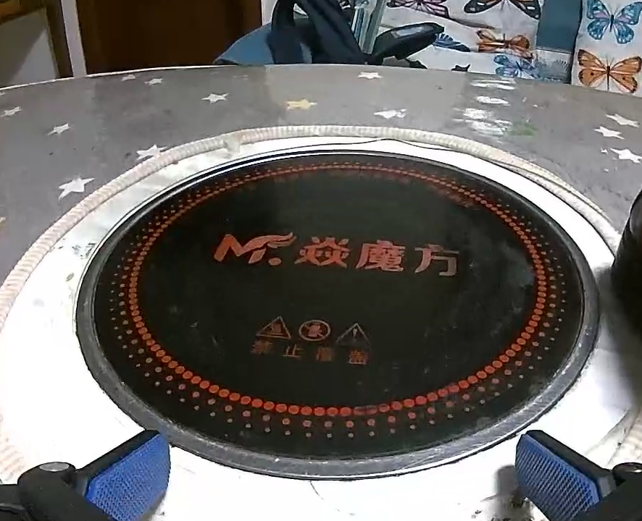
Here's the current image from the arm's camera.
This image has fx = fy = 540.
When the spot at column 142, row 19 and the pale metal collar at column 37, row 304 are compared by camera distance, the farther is the spot at column 142, row 19.
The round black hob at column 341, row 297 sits 21.8 cm from the camera.
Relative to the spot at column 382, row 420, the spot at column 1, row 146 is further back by 23.0 cm.
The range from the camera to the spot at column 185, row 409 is 17.0 cm.
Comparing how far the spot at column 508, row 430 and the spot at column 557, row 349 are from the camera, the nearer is the spot at column 508, row 430.
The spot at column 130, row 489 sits 11.1 cm from the camera.
